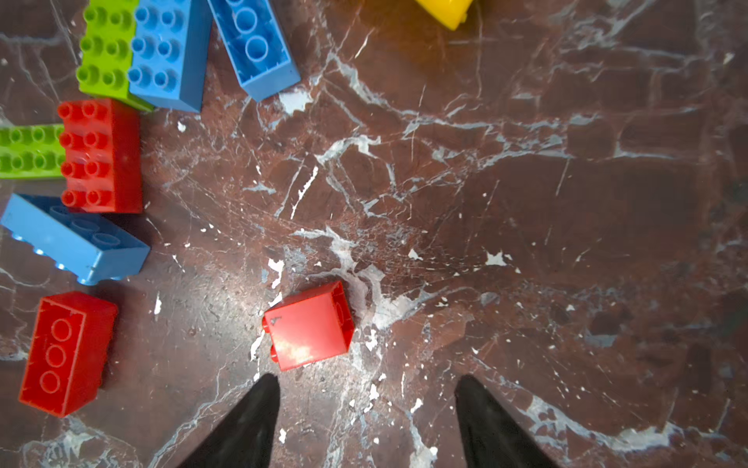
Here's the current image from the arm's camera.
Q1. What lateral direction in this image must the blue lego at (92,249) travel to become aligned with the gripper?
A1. right

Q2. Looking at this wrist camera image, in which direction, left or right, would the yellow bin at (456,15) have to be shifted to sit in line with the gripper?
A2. left

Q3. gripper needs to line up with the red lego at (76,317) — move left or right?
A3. left

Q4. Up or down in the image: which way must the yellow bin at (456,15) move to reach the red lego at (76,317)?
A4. down

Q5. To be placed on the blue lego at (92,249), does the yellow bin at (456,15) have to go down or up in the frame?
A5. down

